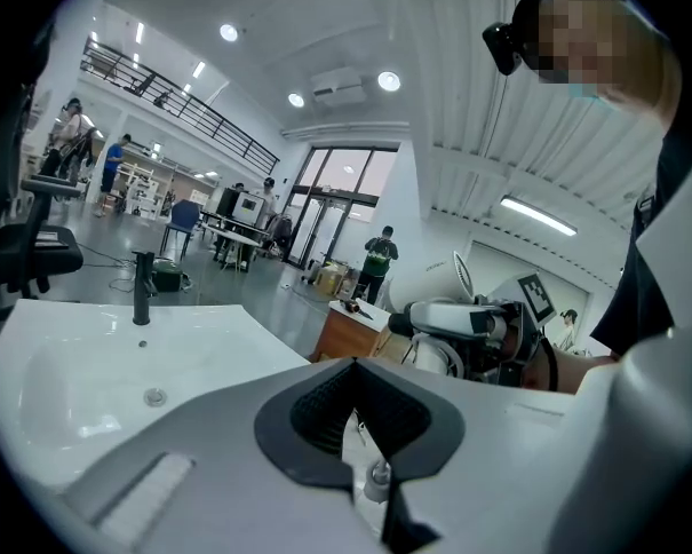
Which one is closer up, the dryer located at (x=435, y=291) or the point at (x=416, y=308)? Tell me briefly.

The point at (x=416, y=308).

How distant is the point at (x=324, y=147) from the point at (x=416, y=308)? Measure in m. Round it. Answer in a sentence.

It's about 6.7 m.

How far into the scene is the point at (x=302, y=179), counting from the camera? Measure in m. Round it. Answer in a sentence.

It's about 5.3 m away.

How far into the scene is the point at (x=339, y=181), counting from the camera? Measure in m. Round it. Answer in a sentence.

Its depth is about 4.8 m.

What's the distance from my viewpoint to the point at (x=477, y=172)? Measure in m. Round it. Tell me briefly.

Depth: 1.5 m.

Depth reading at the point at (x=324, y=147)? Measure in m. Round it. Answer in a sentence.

It's about 5.0 m away.

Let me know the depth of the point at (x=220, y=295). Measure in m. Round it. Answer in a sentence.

The depth is 1.6 m.

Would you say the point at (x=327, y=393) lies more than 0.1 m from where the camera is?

nope

